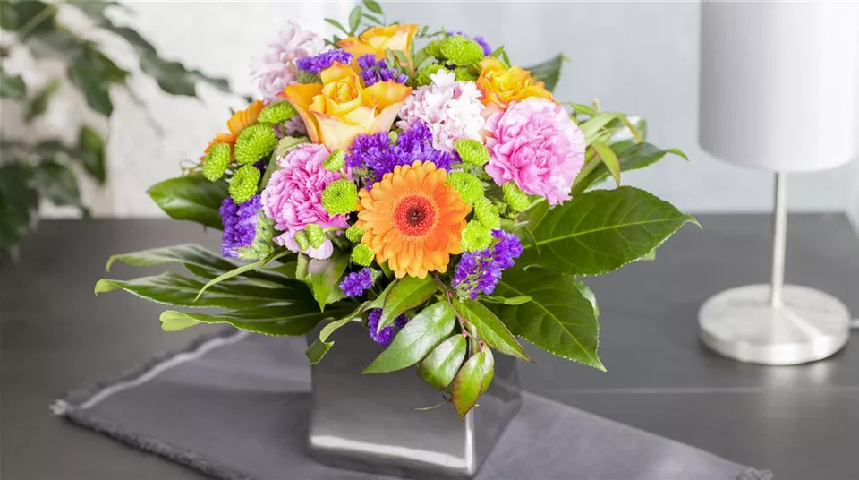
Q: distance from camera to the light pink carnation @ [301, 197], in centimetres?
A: About 107.2 centimetres
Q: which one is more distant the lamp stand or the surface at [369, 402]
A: The lamp stand
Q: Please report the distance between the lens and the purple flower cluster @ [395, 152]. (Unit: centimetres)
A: About 106.3 centimetres
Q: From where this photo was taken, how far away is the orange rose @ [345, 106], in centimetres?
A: About 107.3 centimetres
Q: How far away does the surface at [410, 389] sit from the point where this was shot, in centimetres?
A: About 118.5 centimetres
